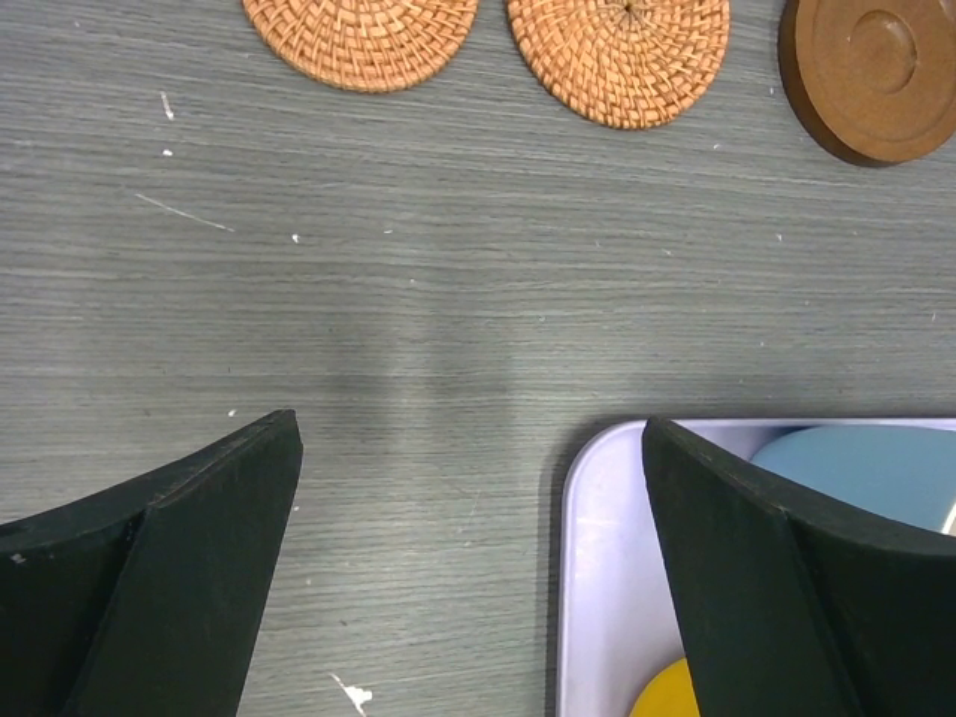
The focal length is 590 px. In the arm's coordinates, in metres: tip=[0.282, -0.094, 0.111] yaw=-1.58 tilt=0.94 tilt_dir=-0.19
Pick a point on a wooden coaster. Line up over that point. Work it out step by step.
Wooden coaster: at (868, 66)
Going straight down, the gripper lands at: (415, 409)
Error right in the picture: about 0.219 m
Error up in the picture: about 0.169 m
Picture right, in the arm's axes = (cos(yaw), sin(yaw)) = (cos(-1.58), sin(-1.58)) = (-0.009, -1.000)
Picture up, in the arm's axes = (-sin(yaw), cos(yaw)) = (1.000, -0.009)
Move = error right * picture right + error up * picture up = 0.219 * (-0.009, -1.000) + 0.169 * (1.000, -0.009) = (0.167, -0.221) m
New position = tip + move = (0.282, -0.094) + (0.167, -0.221) = (0.449, -0.315) m
Distance to move = sqrt(0.167^2 + (-0.221)^2) = 0.277 m
Already lined up (within 0.02 m)? 0.277 >= 0.02, so no
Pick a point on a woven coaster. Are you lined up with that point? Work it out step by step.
Woven coaster: at (629, 63)
Going straight down, the gripper lands at: (415, 409)
Error right in the picture: about 0.091 m
Error up in the picture: about 0.153 m
Picture right, in the arm's axes = (cos(yaw), sin(yaw)) = (cos(-1.58), sin(-1.58)) = (-0.009, -1.000)
Picture up, in the arm's axes = (-sin(yaw), cos(yaw)) = (1.000, -0.009)
Move = error right * picture right + error up * picture up = 0.091 * (-0.009, -1.000) + 0.153 * (1.000, -0.009) = (0.152, -0.092) m
New position = tip + move = (0.282, -0.094) + (0.152, -0.092) = (0.434, -0.186) m
Distance to move = sqrt(0.152^2 + (-0.092)^2) = 0.178 m
Lined up (within 0.02 m)? 0.178 >= 0.02, so no
